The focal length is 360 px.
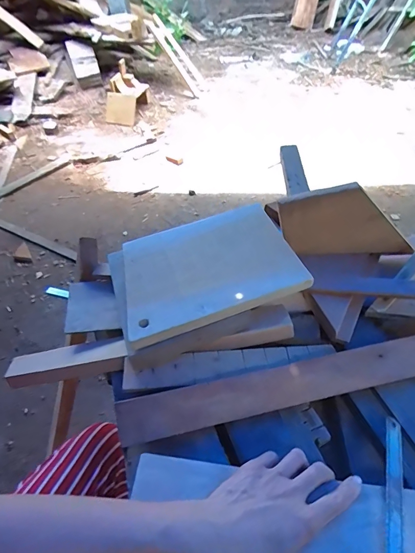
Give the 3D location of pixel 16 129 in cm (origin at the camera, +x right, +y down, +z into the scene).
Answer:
(-125.2, -96.4, 238.2)

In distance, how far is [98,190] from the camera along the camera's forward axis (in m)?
2.01

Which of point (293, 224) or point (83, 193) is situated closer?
point (293, 224)

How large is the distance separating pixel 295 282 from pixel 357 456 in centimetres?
22.4

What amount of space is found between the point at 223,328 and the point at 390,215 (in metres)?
1.68

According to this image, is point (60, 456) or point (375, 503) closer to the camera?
point (375, 503)

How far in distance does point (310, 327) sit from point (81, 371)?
33.3 cm

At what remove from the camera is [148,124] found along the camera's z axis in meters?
2.50

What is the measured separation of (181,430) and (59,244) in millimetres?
1452

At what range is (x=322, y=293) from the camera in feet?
1.77

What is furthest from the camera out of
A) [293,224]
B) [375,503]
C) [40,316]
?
[40,316]

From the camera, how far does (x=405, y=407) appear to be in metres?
0.45

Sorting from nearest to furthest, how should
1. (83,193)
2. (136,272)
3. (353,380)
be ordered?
(353,380), (136,272), (83,193)

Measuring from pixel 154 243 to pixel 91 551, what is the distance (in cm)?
36.7

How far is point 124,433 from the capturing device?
0.42 metres

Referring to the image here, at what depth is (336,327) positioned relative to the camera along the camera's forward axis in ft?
1.66

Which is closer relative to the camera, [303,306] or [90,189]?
[303,306]

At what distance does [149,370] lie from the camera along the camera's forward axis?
47.3cm

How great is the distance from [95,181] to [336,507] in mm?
2017

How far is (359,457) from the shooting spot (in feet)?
1.45

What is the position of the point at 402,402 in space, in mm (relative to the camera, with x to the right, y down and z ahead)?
(245, 158, 455)

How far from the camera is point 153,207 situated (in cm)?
190.6

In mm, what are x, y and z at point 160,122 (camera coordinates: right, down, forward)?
(-332, -1083, 2551)
